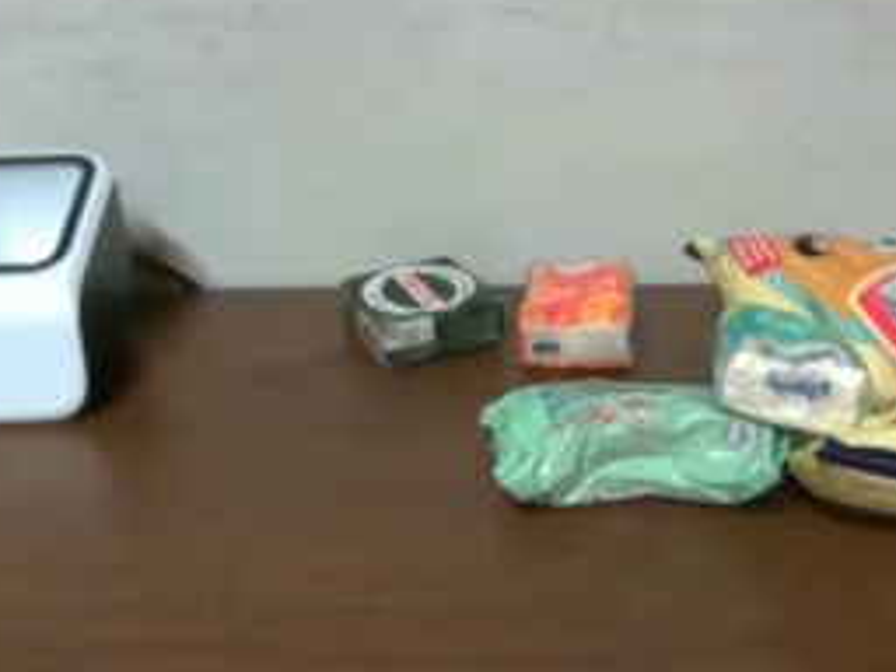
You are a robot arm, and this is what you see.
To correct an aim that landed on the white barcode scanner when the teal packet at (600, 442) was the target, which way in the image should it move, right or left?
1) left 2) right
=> 2) right
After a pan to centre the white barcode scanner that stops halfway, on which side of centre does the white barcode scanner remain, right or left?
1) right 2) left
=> 2) left
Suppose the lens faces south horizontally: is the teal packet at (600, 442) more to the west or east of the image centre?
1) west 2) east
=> 1) west
